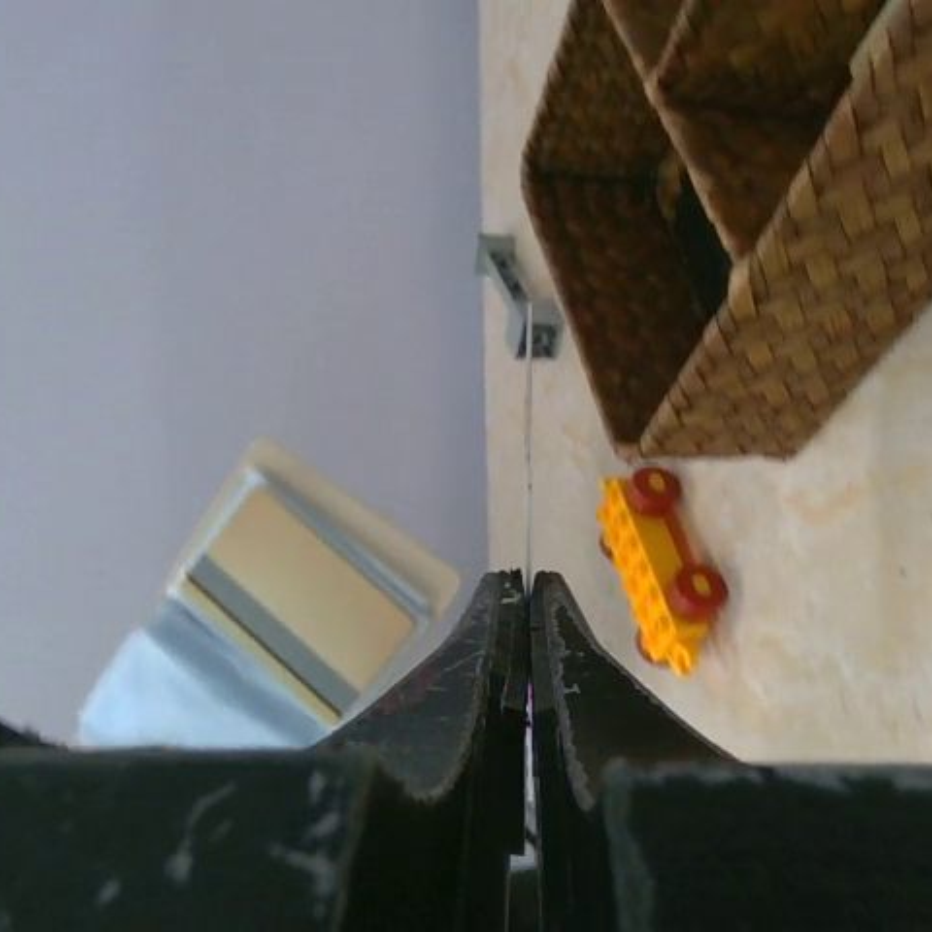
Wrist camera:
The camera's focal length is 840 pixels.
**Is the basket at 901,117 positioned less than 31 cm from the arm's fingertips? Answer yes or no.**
yes

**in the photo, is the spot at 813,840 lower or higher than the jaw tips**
lower

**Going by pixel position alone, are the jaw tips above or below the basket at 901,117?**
below

